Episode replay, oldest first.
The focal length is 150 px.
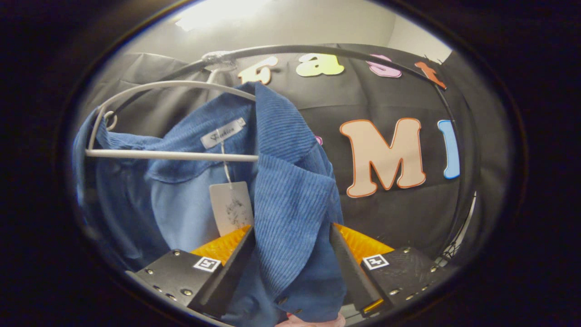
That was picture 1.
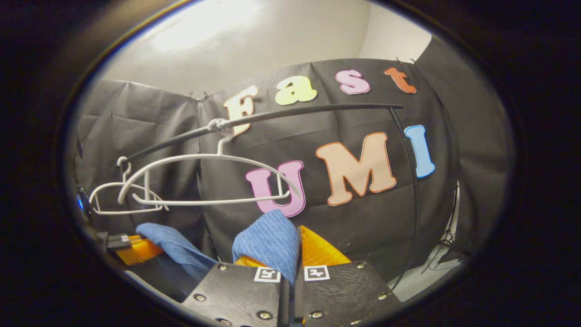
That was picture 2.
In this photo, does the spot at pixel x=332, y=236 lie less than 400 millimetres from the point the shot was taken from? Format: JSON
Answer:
{"answer": false}
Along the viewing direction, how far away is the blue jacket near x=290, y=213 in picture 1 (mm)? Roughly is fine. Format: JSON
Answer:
{"answer_mm": 116}
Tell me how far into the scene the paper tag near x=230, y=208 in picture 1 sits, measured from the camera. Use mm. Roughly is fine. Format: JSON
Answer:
{"answer_mm": 131}
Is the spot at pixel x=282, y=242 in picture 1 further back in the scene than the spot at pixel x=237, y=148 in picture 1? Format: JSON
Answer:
{"answer": false}
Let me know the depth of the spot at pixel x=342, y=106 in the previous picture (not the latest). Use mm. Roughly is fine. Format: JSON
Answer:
{"answer_mm": 483}
